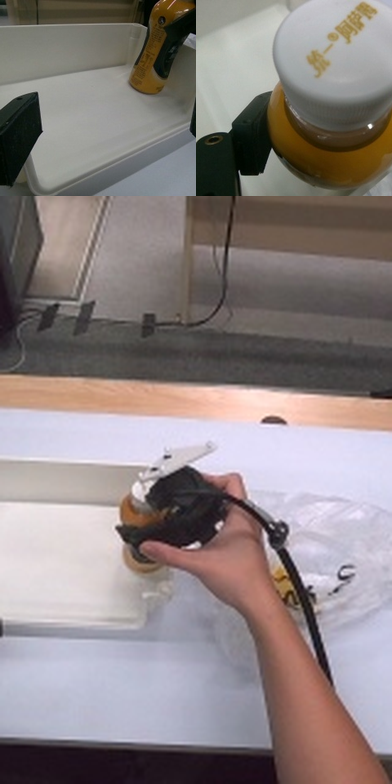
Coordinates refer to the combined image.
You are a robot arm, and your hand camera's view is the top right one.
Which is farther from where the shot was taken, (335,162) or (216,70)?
(216,70)

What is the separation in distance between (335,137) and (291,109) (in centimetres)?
1.9

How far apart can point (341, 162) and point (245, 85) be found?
20.6cm

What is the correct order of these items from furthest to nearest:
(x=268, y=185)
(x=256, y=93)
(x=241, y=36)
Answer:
(x=241, y=36) > (x=256, y=93) > (x=268, y=185)

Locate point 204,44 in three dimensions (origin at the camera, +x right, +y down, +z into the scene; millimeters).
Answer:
(-128, -78, 280)

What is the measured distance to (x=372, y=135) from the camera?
6.6cm

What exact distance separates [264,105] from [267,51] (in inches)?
7.81

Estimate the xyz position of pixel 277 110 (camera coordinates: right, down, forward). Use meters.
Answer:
(-0.007, 0.006, 0.079)

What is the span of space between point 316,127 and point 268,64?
21.4 centimetres

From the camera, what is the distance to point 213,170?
5.8 centimetres

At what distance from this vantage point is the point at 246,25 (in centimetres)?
28.7

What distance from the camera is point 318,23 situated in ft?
0.168

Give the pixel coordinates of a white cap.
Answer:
[345, 57]

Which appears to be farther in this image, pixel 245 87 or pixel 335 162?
pixel 245 87

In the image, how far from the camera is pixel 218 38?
283 mm

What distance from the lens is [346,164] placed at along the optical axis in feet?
0.218

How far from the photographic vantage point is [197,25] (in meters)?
0.267

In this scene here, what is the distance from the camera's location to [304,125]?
0.214 ft
